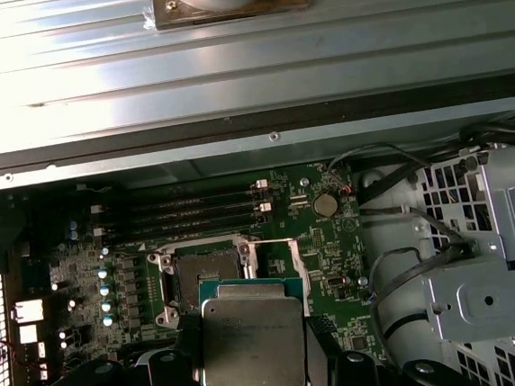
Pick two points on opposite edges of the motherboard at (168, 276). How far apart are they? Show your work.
Real span ≈ 27.8 cm
Endpoints: (51, 287), (364, 259)
Span in pixels = √((364 − 51)² + (287 − 259)²) = 314 px
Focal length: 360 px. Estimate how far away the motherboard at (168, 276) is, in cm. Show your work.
Depth = focal length × real span / span in pixels = 360 × 27.8 / 314 = 31.9 cm
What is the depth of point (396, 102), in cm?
18.0
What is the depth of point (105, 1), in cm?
35.8
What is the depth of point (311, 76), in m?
0.34
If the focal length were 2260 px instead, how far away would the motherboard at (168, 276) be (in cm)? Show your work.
Depth = focal length × real span / span in pixels = 2260 × 27.8 / 314 = 200.1 cm
